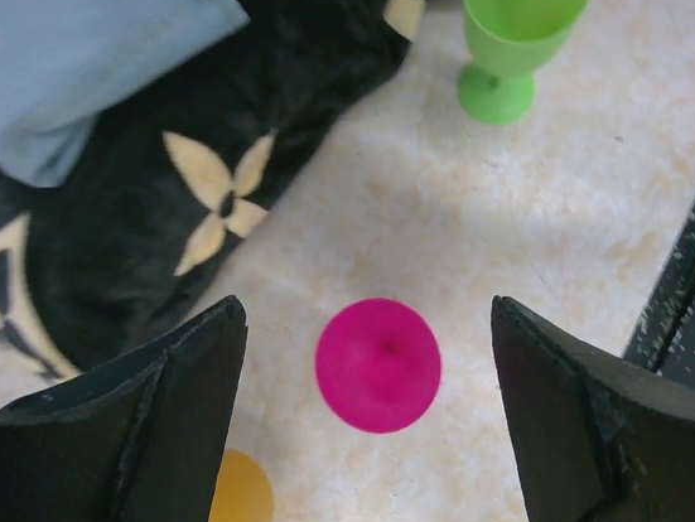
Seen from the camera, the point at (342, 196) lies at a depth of 50 centimetres.
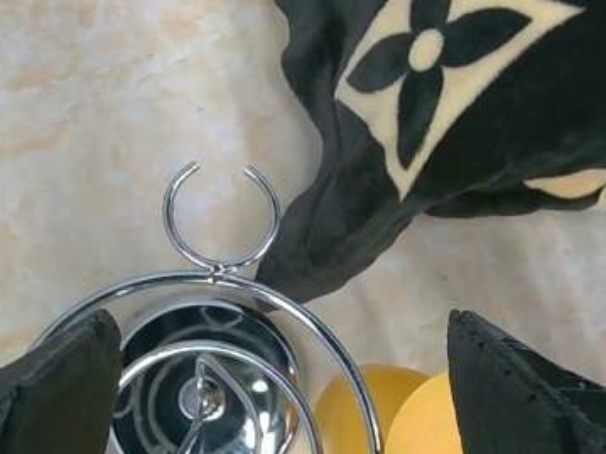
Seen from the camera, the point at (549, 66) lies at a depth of 36 centimetres.
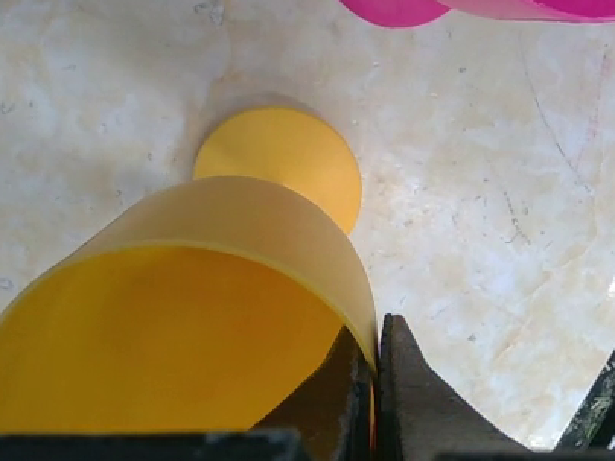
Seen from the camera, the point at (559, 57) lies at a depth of 27 centimetres.
